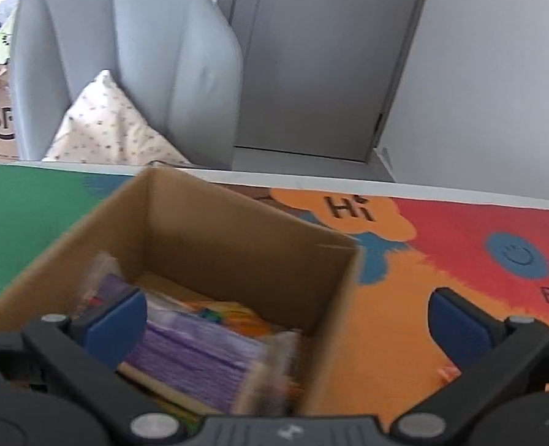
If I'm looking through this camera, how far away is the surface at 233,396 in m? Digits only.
0.206

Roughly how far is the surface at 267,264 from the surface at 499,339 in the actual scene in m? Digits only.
0.219

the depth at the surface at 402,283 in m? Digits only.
0.417

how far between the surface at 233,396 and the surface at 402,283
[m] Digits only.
0.255

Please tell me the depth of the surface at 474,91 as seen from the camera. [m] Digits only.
1.414

